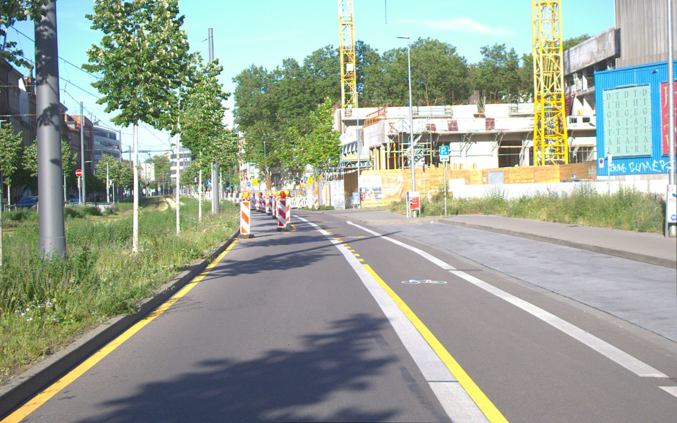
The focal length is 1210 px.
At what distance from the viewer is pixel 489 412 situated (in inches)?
332

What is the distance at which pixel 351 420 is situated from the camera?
8.10 metres

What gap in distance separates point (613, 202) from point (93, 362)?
29.0 meters

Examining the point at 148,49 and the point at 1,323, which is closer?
the point at 1,323

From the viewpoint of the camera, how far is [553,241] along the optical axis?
31.8m

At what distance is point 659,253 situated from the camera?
23388 mm

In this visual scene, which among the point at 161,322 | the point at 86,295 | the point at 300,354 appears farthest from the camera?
the point at 86,295

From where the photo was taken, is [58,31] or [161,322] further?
[58,31]

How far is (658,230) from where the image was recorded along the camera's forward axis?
103 feet

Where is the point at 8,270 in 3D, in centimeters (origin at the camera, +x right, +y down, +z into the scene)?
(-374, 72, 1380)

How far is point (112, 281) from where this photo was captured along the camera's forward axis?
47.4ft

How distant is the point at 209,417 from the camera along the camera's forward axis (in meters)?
8.17

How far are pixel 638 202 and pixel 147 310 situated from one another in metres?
25.3

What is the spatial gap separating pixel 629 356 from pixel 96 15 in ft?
54.5

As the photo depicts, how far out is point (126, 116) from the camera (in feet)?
83.8

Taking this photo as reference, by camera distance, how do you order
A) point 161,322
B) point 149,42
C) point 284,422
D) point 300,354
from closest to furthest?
point 284,422 → point 300,354 → point 161,322 → point 149,42

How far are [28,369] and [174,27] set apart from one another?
54.3 ft

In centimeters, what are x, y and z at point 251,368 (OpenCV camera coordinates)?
(-74, 140, 1057)

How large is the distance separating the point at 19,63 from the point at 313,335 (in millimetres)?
4830

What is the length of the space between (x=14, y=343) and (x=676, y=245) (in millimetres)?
17301

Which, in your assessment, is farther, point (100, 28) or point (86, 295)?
point (100, 28)

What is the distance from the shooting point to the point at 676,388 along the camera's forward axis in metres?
9.62

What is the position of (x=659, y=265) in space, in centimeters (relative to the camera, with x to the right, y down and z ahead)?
(598, 107, 2240)
